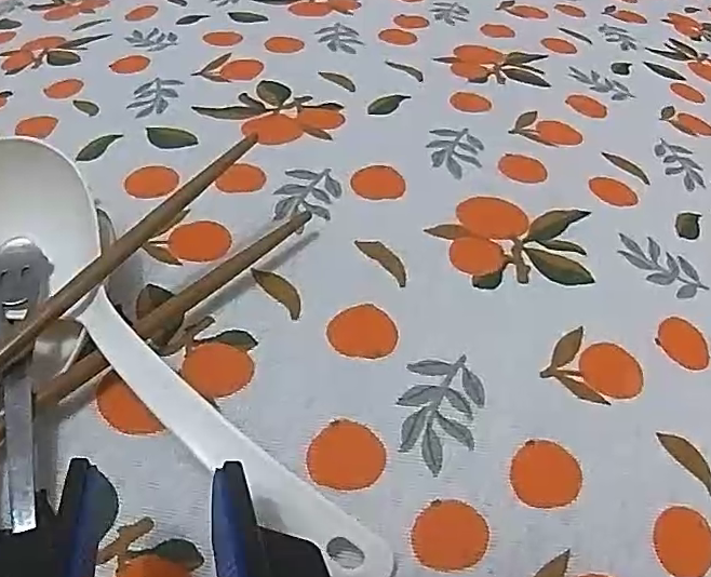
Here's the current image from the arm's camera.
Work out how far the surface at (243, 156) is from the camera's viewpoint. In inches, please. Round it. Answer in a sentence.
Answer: Measured from the camera, the surface at (243, 156) is 10 inches away.
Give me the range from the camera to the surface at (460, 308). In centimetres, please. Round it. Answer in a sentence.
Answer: The estimated depth of the surface at (460, 308) from the camera is 21 centimetres.
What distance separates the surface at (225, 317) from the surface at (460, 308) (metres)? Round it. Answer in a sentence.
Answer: The surface at (225, 317) and the surface at (460, 308) sit about 0.07 metres from each other.
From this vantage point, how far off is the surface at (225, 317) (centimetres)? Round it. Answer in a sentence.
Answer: From the viewpoint of this photo, the surface at (225, 317) is 20 centimetres away.
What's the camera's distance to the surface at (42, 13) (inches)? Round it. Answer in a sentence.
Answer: In camera coordinates, the surface at (42, 13) has a depth of 15 inches.
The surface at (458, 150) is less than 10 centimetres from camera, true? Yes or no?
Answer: no
